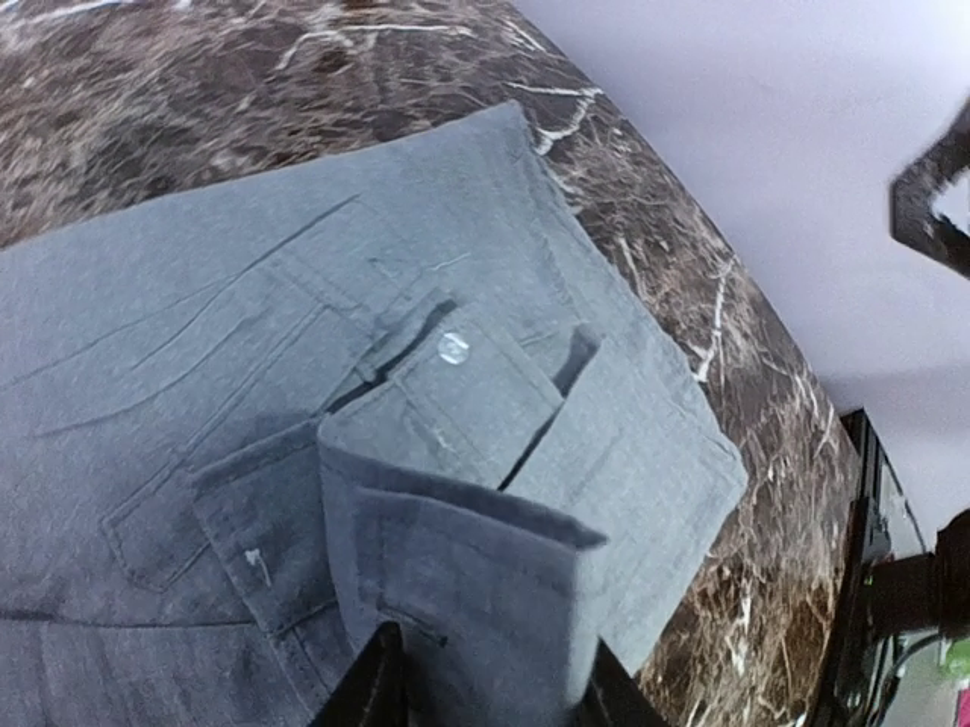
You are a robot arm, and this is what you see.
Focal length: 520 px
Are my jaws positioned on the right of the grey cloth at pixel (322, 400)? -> yes
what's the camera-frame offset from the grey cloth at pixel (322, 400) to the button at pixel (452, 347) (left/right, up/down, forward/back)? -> 3.9 cm to the right, 1.7 cm up and 3.1 cm forward
